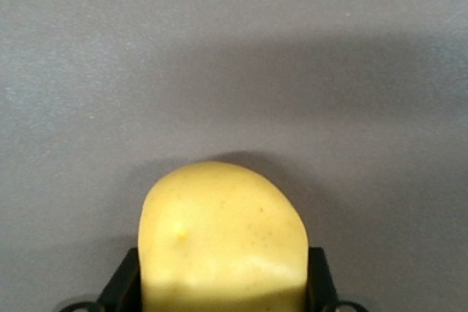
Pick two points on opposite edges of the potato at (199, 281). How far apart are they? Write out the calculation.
True span ≈ 4.8 cm
Edge pixels: (140, 278), (306, 287)
Span in the image = √((306 - 140)² + (287 - 278)²) = 166 px
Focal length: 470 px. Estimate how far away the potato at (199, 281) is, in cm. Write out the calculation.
Depth = focal length × true span / span in the image = 470 × 4.8 / 166 = 13.6 cm
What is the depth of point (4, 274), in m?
0.165
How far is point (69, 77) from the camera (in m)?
0.161
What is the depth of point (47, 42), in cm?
16.0
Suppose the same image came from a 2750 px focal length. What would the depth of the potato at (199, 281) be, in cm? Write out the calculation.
Depth = focal length × true span / span in the image = 2750 × 4.8 / 166 = 79.5 cm
